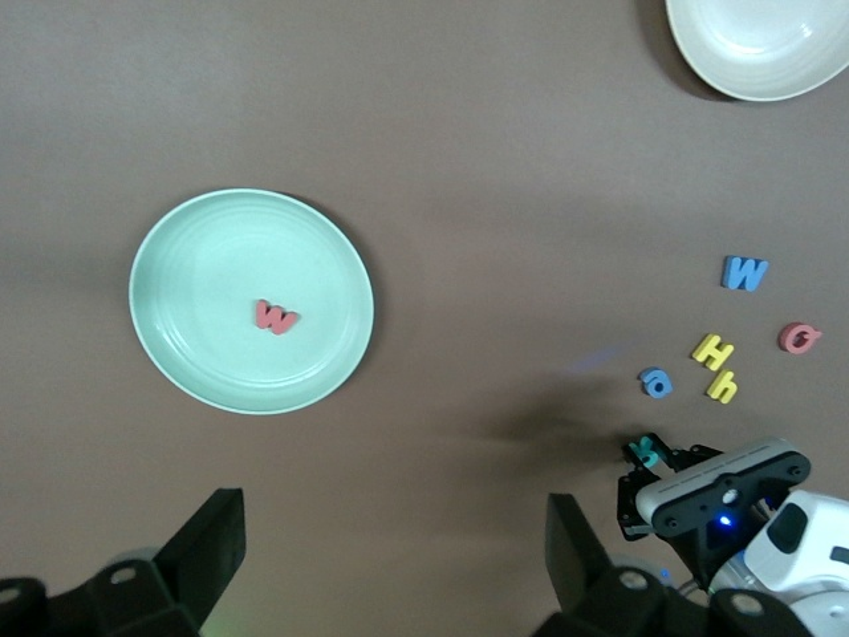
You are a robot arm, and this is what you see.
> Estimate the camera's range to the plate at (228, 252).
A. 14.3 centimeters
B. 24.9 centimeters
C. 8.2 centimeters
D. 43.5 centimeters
D
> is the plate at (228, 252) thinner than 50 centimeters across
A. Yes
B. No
A
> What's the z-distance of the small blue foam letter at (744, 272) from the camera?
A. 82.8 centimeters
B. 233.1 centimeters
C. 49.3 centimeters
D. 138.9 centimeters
C
